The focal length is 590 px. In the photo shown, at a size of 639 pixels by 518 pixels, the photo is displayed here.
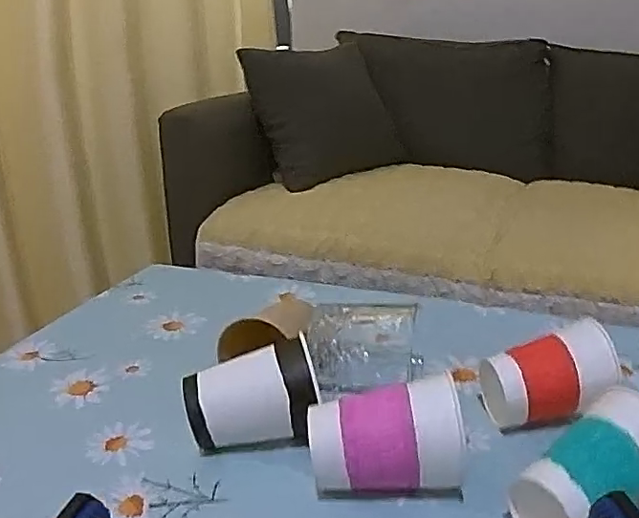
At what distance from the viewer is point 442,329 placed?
0.562 metres

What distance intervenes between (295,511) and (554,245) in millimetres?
703

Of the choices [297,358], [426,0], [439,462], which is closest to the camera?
[439,462]

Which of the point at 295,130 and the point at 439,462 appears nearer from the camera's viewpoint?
the point at 439,462

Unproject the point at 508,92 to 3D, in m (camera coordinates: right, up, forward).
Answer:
(0.433, 0.400, 1.289)

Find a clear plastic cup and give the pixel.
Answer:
(363, 339)

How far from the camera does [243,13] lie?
1.662m

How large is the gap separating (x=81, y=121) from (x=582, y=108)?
1.108m

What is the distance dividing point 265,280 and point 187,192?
49.3 cm

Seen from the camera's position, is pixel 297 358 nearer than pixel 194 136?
Yes

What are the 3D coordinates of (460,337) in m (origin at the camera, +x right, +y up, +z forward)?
(0.133, -0.073, 0.541)

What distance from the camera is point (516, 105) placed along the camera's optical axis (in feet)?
4.234

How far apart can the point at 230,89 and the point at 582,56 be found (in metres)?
0.965

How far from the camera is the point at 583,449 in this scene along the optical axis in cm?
28.5

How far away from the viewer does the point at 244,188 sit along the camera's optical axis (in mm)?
1209

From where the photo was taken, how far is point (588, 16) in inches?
50.79

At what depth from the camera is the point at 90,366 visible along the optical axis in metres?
0.528

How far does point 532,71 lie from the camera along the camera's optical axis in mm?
1270
